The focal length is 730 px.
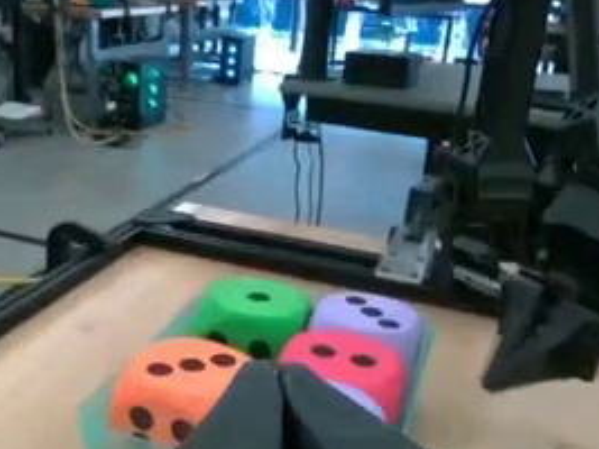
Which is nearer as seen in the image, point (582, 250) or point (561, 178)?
point (582, 250)

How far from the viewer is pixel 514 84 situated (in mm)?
713

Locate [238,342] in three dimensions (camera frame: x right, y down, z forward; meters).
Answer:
(-0.046, 0.087, 0.530)

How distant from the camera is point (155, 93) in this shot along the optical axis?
5.142 metres

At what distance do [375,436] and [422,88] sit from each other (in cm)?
121.0

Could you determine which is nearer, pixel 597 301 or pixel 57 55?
pixel 597 301

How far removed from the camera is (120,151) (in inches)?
179.13

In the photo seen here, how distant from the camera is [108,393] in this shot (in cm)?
43.4

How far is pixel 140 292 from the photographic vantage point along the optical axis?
0.738 m

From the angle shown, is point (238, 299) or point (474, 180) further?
point (474, 180)

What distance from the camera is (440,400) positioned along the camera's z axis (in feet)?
1.989

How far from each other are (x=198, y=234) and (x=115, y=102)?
14.450ft

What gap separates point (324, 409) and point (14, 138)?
194.51 inches

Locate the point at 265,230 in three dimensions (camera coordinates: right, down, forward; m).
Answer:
(-0.045, 0.008, 0.923)

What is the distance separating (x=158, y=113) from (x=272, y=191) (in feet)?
5.494

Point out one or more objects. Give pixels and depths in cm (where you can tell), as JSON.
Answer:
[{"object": "dice", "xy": [346, 367], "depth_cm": 47.4}, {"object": "teal see-through holder", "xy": [95, 438]}]

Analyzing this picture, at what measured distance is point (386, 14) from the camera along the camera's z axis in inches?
45.60

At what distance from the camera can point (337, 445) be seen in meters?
0.078
